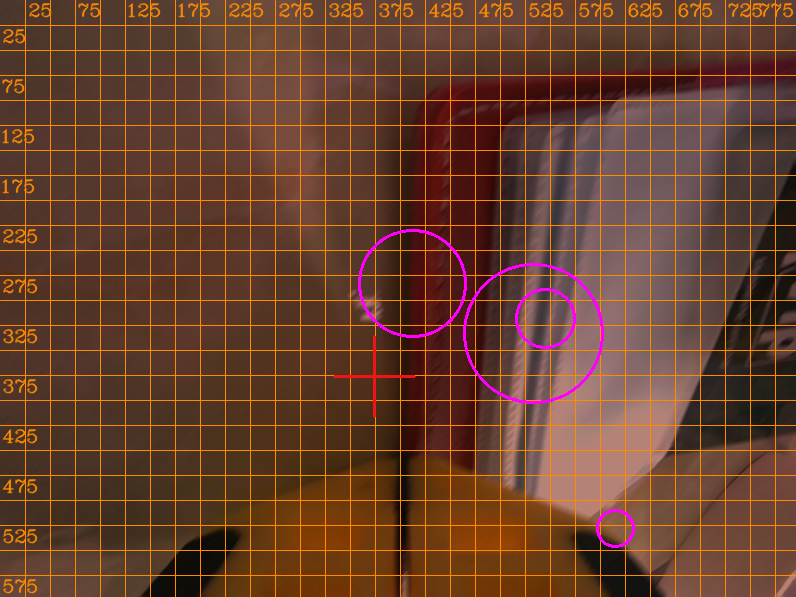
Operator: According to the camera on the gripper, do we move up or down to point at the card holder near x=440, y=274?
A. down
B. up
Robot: B
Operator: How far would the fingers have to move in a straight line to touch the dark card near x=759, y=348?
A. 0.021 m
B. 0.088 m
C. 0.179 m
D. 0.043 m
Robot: B
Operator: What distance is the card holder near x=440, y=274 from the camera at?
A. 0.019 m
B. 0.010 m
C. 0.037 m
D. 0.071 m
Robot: D
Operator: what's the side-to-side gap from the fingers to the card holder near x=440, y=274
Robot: 0.005 m right
